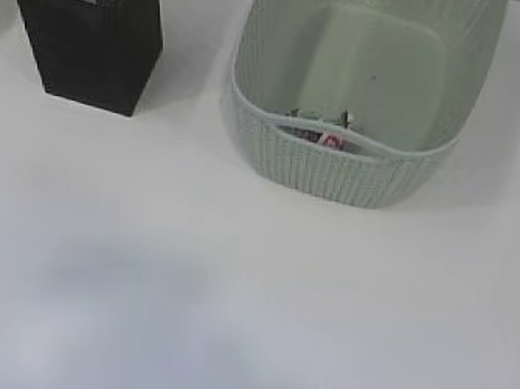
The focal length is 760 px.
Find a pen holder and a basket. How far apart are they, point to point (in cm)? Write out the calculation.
Pen holder: pixel (98, 50), depth ~ 51.5 cm
Basket: pixel (364, 62), depth ~ 58.6 cm
Offset in the image plane ~ 19.5 cm
Depth offset = 58.6 - 51.5 = 7.1 cm
Total distance = sqrt(offset in the image plane**2 + depth offset**2) = sqrt(19.5**2 + 7.1**2) = 20.8 cm
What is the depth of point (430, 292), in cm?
50.9
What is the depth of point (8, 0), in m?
0.62
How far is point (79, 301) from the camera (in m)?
0.51
